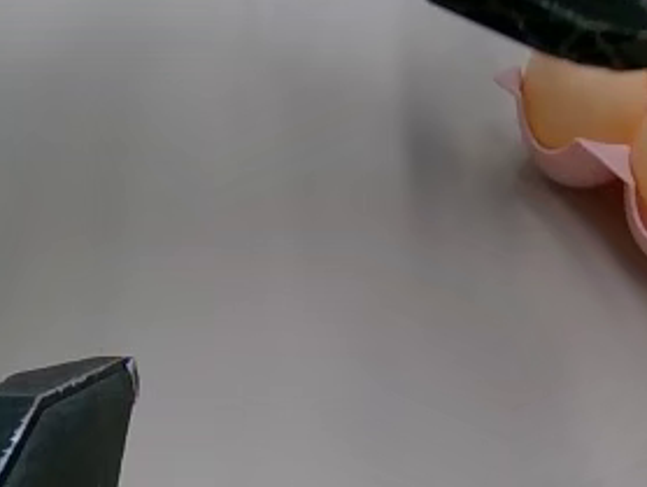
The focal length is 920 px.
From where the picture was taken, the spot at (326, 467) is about two hundred sixteen millimetres away.
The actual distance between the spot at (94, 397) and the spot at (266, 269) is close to one hundred sixty-nine millimetres.
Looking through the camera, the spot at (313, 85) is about three hundred eleven millimetres away.
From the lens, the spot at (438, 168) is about two hundred ninety-two millimetres away.
